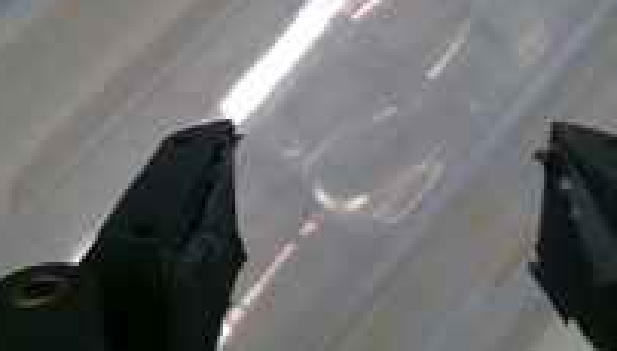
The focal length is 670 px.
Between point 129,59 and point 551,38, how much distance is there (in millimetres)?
191

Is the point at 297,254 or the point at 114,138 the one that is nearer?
the point at 297,254

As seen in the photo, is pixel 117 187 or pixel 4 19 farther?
pixel 4 19

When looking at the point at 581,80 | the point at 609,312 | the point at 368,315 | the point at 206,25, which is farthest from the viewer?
the point at 206,25

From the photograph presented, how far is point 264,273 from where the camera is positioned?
272mm

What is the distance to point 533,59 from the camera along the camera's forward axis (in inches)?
11.34

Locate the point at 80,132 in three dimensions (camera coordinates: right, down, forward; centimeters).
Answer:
(-10.0, -1.9, 29.5)

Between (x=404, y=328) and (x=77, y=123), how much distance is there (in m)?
0.166

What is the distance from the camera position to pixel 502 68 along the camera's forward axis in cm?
28.8

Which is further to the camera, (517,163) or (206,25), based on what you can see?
(206,25)

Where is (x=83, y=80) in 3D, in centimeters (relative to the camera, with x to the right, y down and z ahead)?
(-10.1, -4.3, 30.2)

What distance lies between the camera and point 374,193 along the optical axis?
27.7 centimetres

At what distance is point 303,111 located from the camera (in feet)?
0.949

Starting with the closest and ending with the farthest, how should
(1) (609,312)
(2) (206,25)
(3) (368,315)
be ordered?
1. (1) (609,312)
2. (3) (368,315)
3. (2) (206,25)

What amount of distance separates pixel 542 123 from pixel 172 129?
6.29 inches

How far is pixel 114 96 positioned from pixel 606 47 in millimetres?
221

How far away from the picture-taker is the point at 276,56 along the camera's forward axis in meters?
0.298

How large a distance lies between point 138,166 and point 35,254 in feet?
0.181

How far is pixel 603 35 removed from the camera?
0.289m

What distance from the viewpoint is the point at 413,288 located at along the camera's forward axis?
26.5cm

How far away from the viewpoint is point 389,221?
0.273 meters

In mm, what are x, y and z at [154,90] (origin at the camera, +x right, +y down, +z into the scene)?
(-69, -39, 298)

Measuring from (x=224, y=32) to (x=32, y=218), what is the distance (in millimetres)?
116
